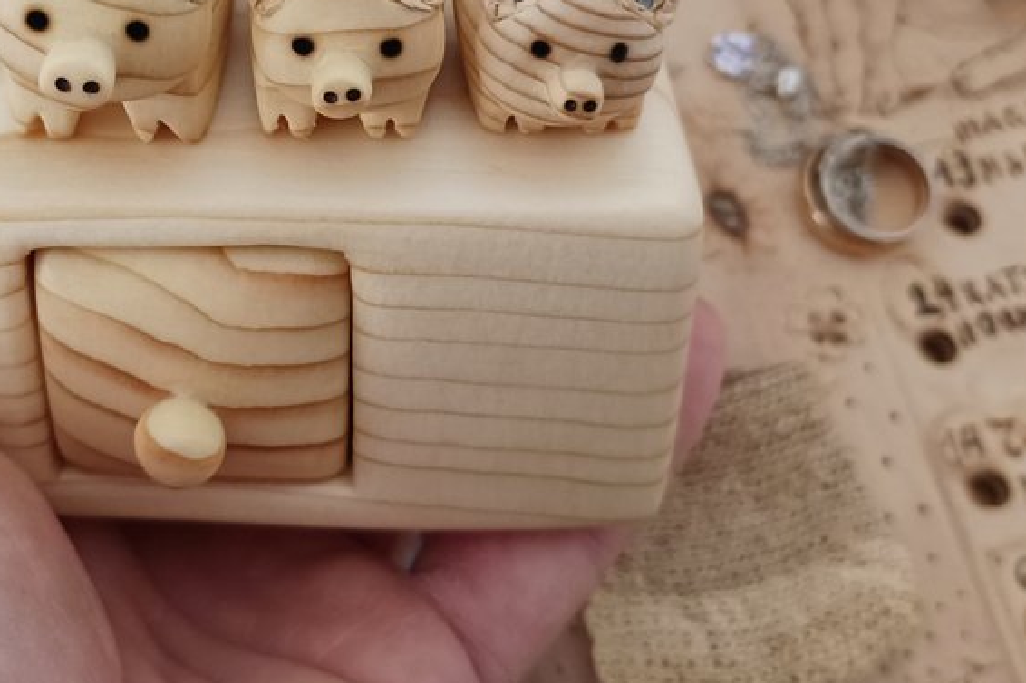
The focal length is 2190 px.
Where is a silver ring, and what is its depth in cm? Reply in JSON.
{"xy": [865, 191], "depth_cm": 36.5}
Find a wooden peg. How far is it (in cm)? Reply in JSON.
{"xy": [180, 442], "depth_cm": 26.3}
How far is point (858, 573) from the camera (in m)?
0.328
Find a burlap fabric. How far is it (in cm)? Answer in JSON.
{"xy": [756, 573], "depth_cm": 33.1}
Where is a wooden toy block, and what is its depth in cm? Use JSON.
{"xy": [327, 314], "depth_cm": 27.0}
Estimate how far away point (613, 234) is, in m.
0.262
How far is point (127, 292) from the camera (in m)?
0.266
